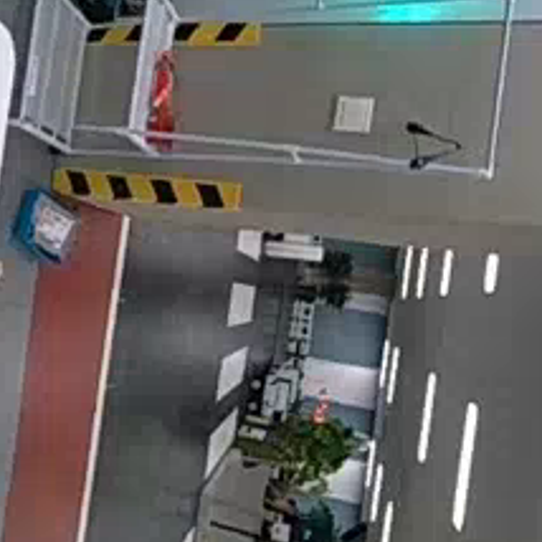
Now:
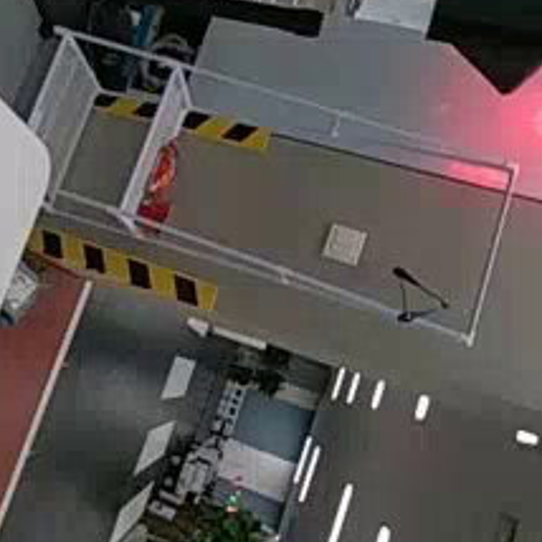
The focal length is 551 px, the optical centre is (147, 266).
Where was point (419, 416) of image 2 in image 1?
[488, 289]
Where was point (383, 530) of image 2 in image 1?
[471, 406]
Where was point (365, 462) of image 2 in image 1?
[444, 346]
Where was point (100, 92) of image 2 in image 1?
[89, 28]
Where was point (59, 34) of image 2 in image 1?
out of view
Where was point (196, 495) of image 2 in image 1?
[282, 413]
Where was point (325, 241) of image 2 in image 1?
[334, 116]
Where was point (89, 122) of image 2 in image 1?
[86, 59]
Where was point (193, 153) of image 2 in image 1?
[190, 63]
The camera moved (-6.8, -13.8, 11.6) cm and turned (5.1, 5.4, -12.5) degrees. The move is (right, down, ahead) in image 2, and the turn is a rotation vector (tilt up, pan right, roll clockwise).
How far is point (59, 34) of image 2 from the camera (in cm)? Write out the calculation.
Same point in image 1: out of view, so can't triangulate
Estimated depth: about 188.7 cm
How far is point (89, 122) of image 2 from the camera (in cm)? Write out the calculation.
Same point in image 1: (86, 59)
Lens distortion: small
Corrected for the turn = (86, 59) rotated by (-5.1, -5.4, 12.5) degrees = (76, 97)
Shift in y = 97 - 122 = -25 px
Pixels from centre = 97 - 266 = -169 px
Depth = (focal length * move down - pixels from centre * move ahead) / shift = (551 * (-13.8) - (-169) * 11.6) / (-25) = (-7603.8 - (-1960.4)) / (-25) = -5643.4 / (-25) = 225.7 cm
